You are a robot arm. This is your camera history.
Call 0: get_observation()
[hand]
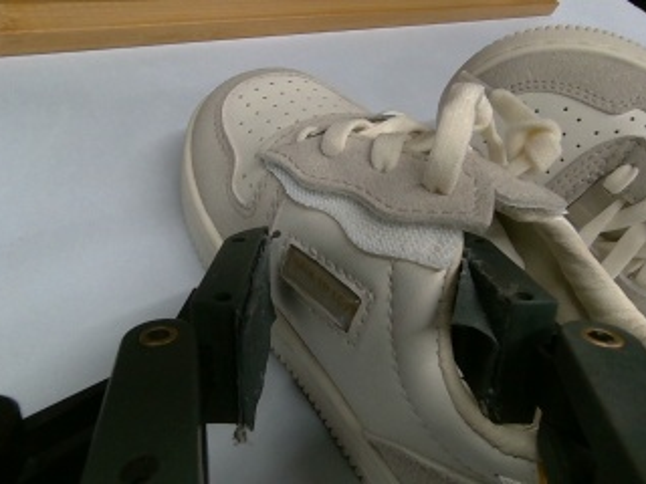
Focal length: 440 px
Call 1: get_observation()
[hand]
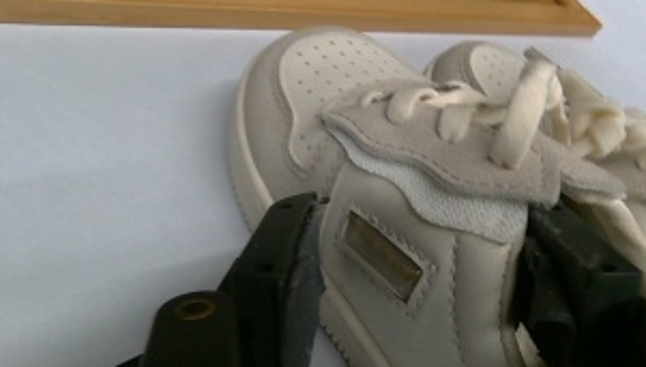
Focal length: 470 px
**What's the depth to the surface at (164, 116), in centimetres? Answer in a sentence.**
Relative to the camera, the surface at (164, 116) sits at a depth of 16.3 centimetres.

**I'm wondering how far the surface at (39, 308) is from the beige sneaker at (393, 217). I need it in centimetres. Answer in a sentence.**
The distance from the beige sneaker at (393, 217) to the surface at (39, 308) is 8.8 centimetres.

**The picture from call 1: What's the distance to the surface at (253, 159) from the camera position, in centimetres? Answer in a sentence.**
Looking through the camera, the surface at (253, 159) is about 13.5 centimetres away.

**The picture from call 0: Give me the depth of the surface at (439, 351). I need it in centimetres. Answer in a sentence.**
Judging by eye, the surface at (439, 351) is 7.8 centimetres from the camera.

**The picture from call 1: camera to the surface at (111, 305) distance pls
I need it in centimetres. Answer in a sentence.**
The surface at (111, 305) sits 12.1 centimetres from the camera.

